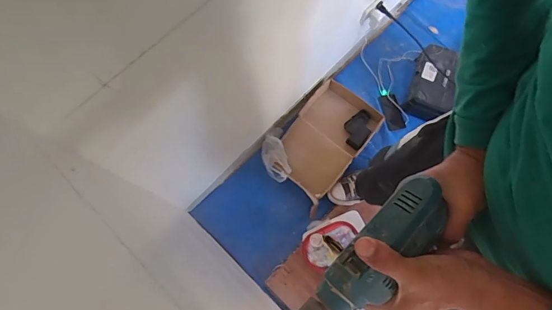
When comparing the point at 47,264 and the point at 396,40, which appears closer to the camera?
the point at 47,264

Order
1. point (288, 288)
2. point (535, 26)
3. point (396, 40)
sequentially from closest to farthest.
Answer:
point (535, 26) < point (288, 288) < point (396, 40)

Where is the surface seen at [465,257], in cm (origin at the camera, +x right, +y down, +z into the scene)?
(19.8, 10.6, 36.8)

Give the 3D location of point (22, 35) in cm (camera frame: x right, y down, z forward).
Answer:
(-35.2, -16.6, 49.1)

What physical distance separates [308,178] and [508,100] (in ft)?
3.039

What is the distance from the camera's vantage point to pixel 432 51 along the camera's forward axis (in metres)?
1.330

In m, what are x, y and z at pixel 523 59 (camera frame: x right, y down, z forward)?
(0.263, -0.102, 0.375)

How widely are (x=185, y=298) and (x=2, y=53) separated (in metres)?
0.784

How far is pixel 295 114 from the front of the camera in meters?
1.368

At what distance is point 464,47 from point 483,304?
280 millimetres

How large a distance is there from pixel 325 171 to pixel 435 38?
0.738 metres

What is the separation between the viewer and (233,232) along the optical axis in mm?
1239

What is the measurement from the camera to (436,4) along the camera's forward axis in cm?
149.1

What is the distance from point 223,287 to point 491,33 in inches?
39.59

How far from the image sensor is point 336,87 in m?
1.346

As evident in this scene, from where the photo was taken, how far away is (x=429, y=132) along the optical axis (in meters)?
0.562

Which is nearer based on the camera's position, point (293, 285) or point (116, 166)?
point (116, 166)

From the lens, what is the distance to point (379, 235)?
1.228 feet

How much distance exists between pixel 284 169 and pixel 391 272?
2.952ft

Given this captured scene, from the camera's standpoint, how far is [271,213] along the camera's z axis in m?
1.274

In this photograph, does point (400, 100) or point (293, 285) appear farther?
point (400, 100)

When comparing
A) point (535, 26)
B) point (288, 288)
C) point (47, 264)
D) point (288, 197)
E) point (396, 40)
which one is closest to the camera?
point (535, 26)

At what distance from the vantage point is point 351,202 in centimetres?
123.2
